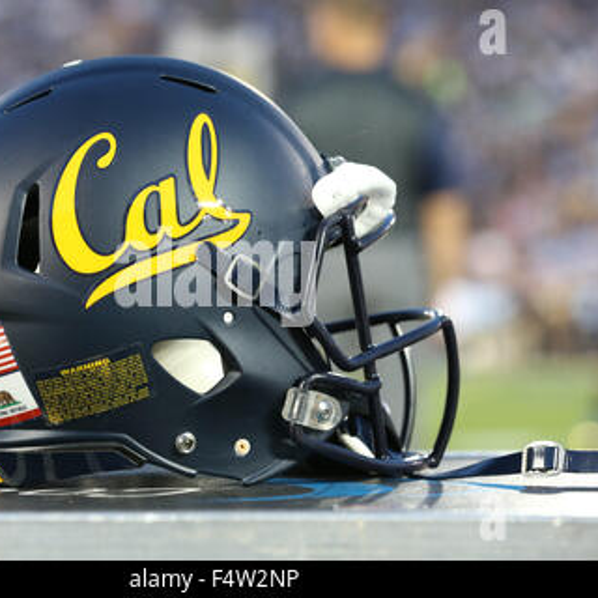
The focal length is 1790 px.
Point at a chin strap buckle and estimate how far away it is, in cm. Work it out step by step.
Pixel: (313, 410)
Opposite edges: (284, 402), (342, 417)
Size in pixels = √((342 − 284)² + (417 − 402)²) = 60 px
Physical size ≈ 3.6 cm
Distance = focal length × physical size ÷ size in pixels = 1790 × 3.6 ÷ 60 = 107.4 cm
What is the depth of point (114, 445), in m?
1.086
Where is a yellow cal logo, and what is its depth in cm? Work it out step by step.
Pixel: (137, 215)
Opposite edges: (58, 249), (213, 187)
Size in pixels = √((213 − 58)² + (249 − 187)²) = 167 px
Physical size ≈ 10.0 cm
Distance = focal length × physical size ÷ size in pixels = 1790 × 10.0 ÷ 167 = 107.2 cm
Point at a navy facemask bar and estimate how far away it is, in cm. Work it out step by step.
Pixel: (365, 359)
Opposite edges: (314, 238), (417, 469)
Size in pixels = √((417 − 314)² + (469 − 238)²) = 253 px
Physical size ≈ 15.7 cm
Distance = focal length × physical size ÷ size in pixels = 1790 × 15.7 ÷ 253 = 111.1 cm
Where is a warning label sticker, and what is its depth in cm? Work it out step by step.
Pixel: (94, 385)
Opposite edges: (43, 400), (146, 370)
Size in pixels = √((146 − 43)² + (400 − 370)²) = 107 px
Physical size ≈ 6.5 cm
Distance = focal length × physical size ÷ size in pixels = 1790 × 6.5 ÷ 107 = 108.7 cm
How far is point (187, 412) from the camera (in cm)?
108.7
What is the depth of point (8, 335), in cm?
108.6
